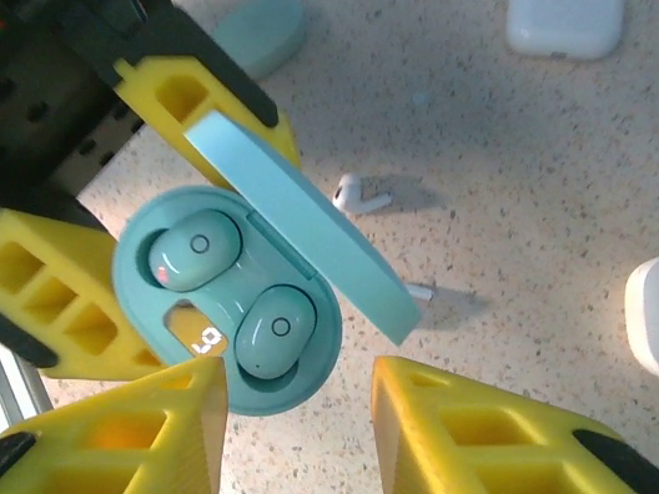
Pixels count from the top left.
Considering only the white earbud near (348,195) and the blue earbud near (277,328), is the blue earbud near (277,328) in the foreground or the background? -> the foreground
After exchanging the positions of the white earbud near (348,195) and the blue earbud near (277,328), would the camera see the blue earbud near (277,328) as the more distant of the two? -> yes
